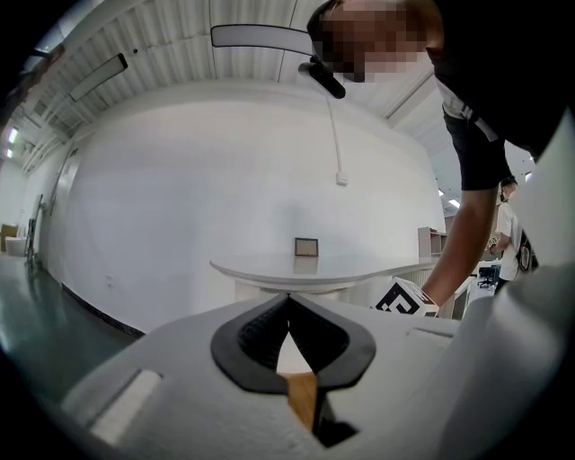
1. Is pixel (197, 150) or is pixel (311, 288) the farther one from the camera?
Of pixel (197, 150) and pixel (311, 288), the more distant from the viewpoint is pixel (197, 150).
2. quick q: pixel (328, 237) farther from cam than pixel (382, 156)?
No.
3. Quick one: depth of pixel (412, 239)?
Pixel (412, 239) is at a depth of 1176mm.
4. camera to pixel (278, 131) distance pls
Pixel (278, 131) has a depth from the camera of 1026mm.
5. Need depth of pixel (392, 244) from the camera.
Pixel (392, 244) lies at roughly 1082mm from the camera.
